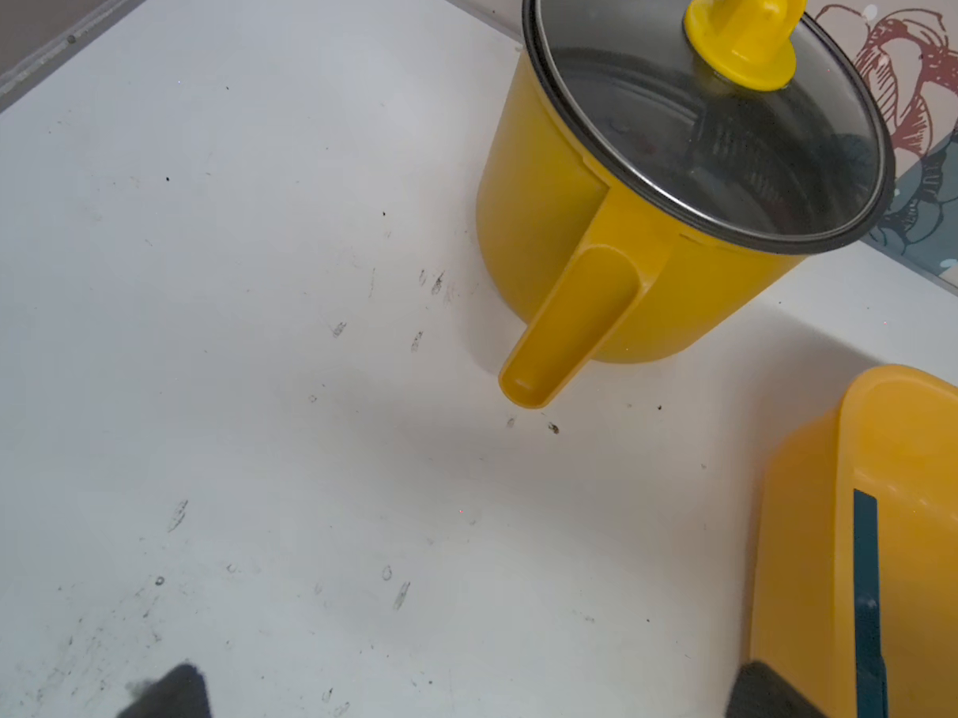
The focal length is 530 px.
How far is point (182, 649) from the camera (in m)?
0.204
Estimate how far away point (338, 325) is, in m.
0.272
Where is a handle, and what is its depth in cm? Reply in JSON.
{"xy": [624, 247], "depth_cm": 18.2}
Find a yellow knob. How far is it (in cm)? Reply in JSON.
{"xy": [741, 27], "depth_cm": 19.8}
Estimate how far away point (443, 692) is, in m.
0.220
